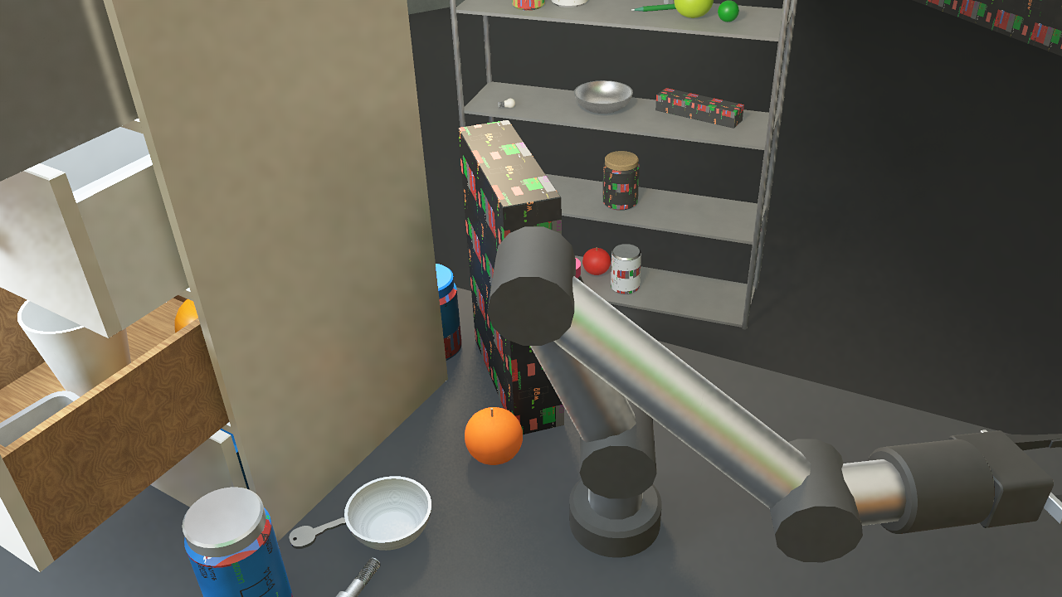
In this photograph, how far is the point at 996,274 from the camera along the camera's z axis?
2389 millimetres

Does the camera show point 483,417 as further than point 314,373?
Yes

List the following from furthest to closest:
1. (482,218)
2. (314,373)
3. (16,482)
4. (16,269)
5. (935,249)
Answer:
1. (935,249)
2. (482,218)
3. (314,373)
4. (16,269)
5. (16,482)

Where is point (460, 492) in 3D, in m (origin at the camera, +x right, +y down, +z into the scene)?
(-0.070, 0.194, 0.929)

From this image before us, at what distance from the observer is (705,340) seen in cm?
220.3

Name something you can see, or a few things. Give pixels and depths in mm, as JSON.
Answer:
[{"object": "jar", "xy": [234, 546], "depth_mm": 719}, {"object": "bowl", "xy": [388, 512], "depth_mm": 904}]

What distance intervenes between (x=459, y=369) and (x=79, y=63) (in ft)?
1.92

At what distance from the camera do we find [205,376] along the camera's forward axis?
76.1cm

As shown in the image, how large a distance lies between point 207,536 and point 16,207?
0.922ft

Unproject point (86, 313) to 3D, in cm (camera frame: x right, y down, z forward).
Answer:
(-31.8, 1.0, 66.3)

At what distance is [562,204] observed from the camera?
7.424ft

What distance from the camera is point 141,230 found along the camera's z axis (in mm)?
665

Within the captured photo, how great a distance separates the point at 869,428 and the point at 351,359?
0.55 metres

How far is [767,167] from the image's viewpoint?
6.490 ft

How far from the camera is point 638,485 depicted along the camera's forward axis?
80.6 cm

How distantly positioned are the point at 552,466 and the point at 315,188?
376mm

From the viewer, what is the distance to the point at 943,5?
3994 mm

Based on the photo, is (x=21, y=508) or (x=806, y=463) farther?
(x=806, y=463)
